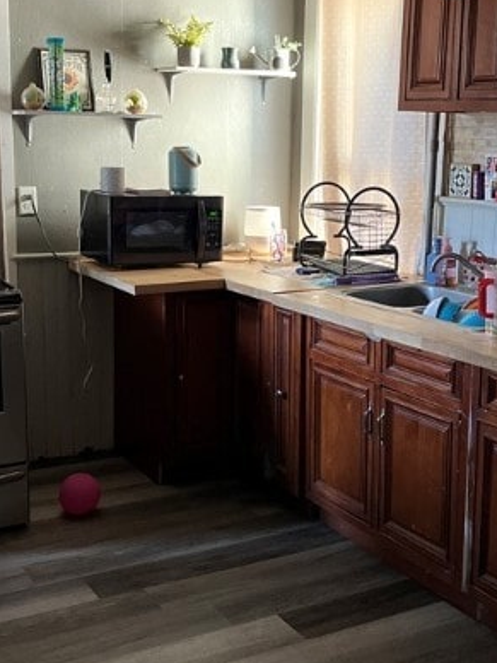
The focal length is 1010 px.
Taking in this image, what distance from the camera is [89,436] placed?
4.33 m

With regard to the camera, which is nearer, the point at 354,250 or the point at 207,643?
the point at 207,643

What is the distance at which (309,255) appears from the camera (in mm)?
3938

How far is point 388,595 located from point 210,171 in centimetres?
213

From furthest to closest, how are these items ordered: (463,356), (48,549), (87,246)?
(87,246) > (48,549) > (463,356)

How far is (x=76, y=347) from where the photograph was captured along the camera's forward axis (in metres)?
4.24

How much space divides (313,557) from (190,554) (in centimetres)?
41

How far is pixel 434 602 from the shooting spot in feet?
9.90

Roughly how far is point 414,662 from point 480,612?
294 millimetres

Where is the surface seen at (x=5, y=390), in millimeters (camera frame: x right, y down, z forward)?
(-827, 201, 3465)

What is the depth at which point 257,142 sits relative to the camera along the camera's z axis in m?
4.54

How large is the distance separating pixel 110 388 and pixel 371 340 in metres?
1.58

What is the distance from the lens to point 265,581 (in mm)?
3151

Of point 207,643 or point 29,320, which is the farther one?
point 29,320

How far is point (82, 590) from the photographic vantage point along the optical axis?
309cm

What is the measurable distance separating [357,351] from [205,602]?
902 mm

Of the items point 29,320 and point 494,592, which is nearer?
point 494,592

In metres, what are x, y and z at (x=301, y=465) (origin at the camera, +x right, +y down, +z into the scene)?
(0.19, 0.48, 3.59)

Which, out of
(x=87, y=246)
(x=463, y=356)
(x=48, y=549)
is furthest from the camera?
(x=87, y=246)

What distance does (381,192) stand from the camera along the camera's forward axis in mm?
4010

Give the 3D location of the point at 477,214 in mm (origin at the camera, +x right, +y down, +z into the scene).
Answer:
(803, -410, 3527)

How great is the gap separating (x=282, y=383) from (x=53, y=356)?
3.61ft

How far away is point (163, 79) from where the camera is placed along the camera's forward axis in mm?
4257
